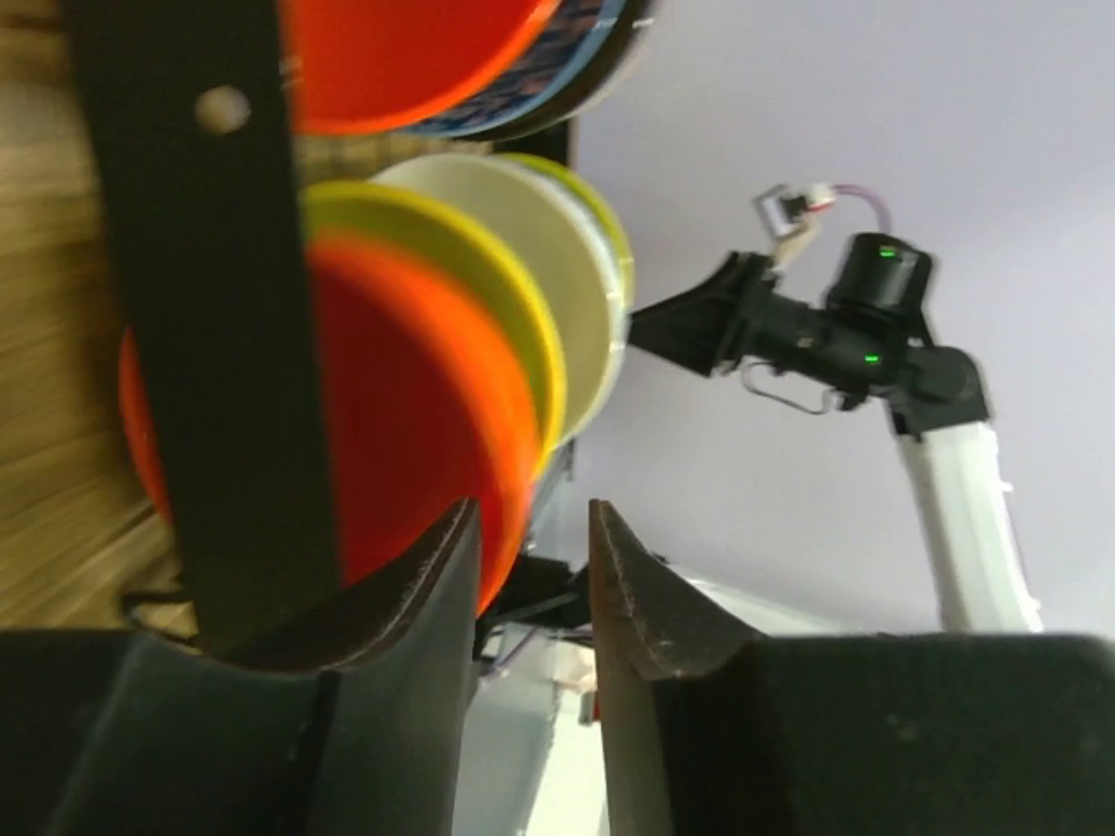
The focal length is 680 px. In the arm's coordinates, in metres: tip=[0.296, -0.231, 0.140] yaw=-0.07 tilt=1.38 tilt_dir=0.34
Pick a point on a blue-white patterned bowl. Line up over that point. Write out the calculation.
Blue-white patterned bowl: pixel (579, 26)
Where the gripper would land: (274, 481)
Error right in the image ≈ 0.094 m
Error up in the image ≈ 0.098 m
Image right, in the arm's axes = (cos(yaw), sin(yaw)) = (cos(-0.07), sin(-0.07)) = (0.998, -0.070)
Image up, in the arm's axes = (-sin(yaw), cos(yaw)) = (0.070, 0.998)
Move = error right * image right + error up * image up = 0.094 * (0.998, -0.070) + 0.098 * (0.070, 0.998) = (0.101, 0.091) m
Goal = tip + move = (0.296, -0.231) + (0.101, 0.091) = (0.397, -0.140) m
Distance to move = sqrt(0.101^2 + 0.091^2) = 0.136 m
Lined up before moving (within 0.02 m)? 0.136 >= 0.02, so no
